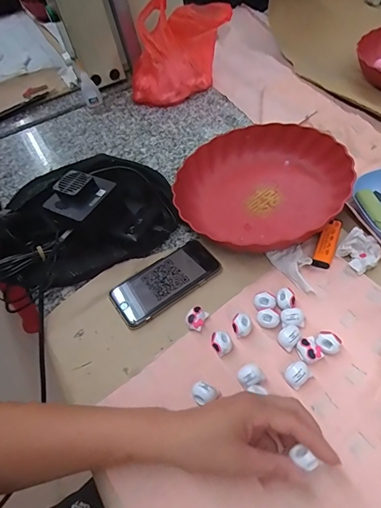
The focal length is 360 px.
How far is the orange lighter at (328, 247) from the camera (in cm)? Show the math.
Opposite edges: (335, 219), (319, 268)
Real size parallel to the image plane ≈ 6.6 cm
Apparent size = sqrt((335 - 319)^2 + (268 - 219)^2) = 52 px
Depth = focal length * real size / apparent size = 360 * 6.6 / 52 = 45.7 cm
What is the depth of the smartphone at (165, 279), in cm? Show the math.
Opposite edges: (118, 312), (208, 251)
Real size parallel to the image plane ≈ 13.9 cm
Apparent size = sqrt((208 - 118)^2 + (312 - 251)^2) = 109 px
Depth = focal length * real size / apparent size = 360 * 13.9 / 109 = 45.9 cm
